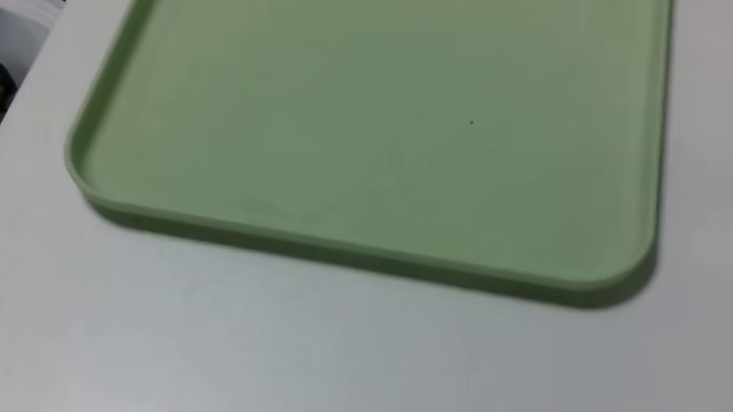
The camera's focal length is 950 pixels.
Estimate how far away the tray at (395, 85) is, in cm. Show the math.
Physical size ≈ 26.0 cm
Edge pixels: (104, 65), (662, 101)
Size in pixels = √((662 - 104)² + (101 - 65)²) = 559 px
Distance = focal length × physical size / size in pixels = 950 × 26.0 / 559 = 44.2 cm
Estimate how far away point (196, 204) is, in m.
0.41
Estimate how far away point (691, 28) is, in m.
0.47
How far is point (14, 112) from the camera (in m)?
0.45
